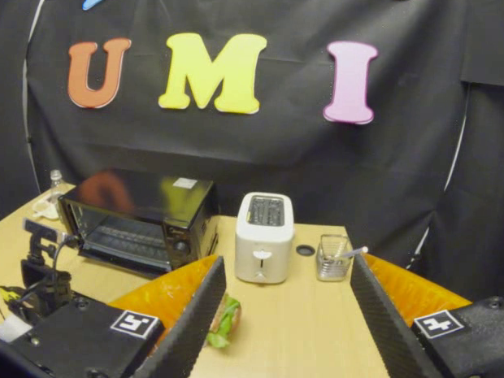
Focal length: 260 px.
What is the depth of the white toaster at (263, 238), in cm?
53.4
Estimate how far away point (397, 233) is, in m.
0.918
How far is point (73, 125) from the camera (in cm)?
79.2
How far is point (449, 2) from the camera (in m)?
0.654
